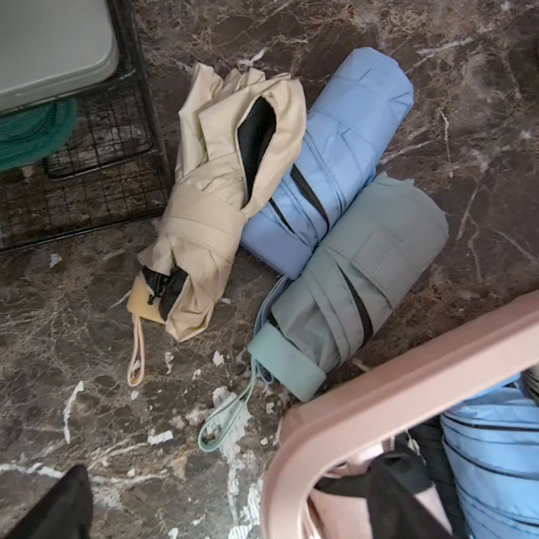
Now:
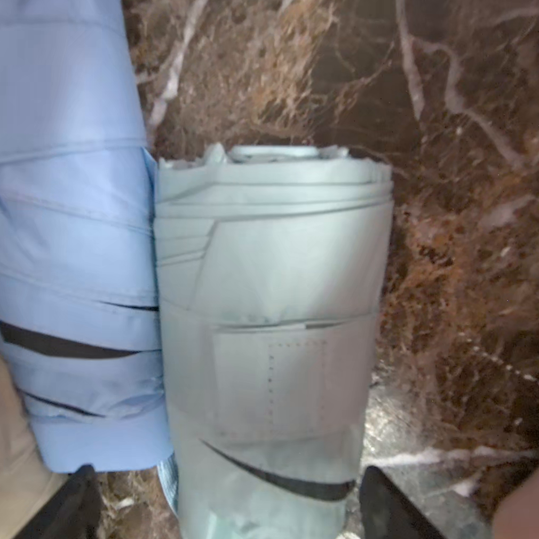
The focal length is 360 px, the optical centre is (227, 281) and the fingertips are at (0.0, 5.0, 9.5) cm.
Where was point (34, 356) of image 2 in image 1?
[294, 189]
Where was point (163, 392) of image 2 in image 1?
[319, 244]
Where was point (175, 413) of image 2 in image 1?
[323, 251]
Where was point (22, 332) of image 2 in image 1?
[300, 176]
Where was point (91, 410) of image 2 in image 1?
[291, 227]
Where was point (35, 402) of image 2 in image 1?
[270, 207]
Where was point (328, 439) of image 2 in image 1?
[384, 298]
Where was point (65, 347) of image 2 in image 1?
[309, 195]
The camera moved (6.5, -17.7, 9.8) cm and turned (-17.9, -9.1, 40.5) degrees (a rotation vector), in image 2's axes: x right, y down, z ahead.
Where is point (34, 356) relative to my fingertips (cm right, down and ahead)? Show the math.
Same point in image 1: (294, 189)
Lens distortion: small
Without the rotation = (294, 189) rotated by (17.9, 9.1, -40.5) degrees = (231, 10)
Disparity in y = 10 - 356 = -346 px
Pixels from centre = 10 - 281 = -271 px
Depth = (focal length * move down - pixels from centre * move ahead) / disparity = (360 * (-17.7) - (-271) * 9.8) / (-346) = (-6372 - (-2655.8)) / (-346) = -3716.2 / (-346) = 10.7 cm
Right of the camera = (x - centre x) * depth / focal length = (34 - 227) * 10.7 / 360 = -5.7 cm
Down from the camera = (y - centre y) * depth / focal length = (356 - 281) * 10.7 / 360 = 2.2 cm
Offset = (right, down, depth) - fingertips = (-5.7, 2.2, 10.7) - (0.0, 5.0, 9.5) = (-5.7, -2.8, 1.2) cm
Is that point where the fingertips would close? no
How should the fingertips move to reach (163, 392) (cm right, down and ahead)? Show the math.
Same point in image 1: (319, 244)
Lens distortion: small
Without the rotation = (319, 244) rotated by (17.9, 9.1, -40.5) degrees = (295, 43)
Disparity in y = 43 - 392 = -349 px
Pixels from centre = 43 - 281 = -238 px
Depth = (focal length * move down - pixels from centre * move ahead) / disparity = (360 * (-17.7) - (-238) * 9.8) / (-349) = (-6372 - (-2332.4)) / (-349) = -4039.6 / (-349) = 11.6 cm
Right of the camera ~ -2.1 cm
Down from the camera ~ 3.3 cm
Offset = (right, down, depth) - fingertips = (-2.1, 3.3, 11.6) - (0.0, 5.0, 9.5) = (-2.1, -1.7, 2.1) cm
Is that point where the fingertips would close? no
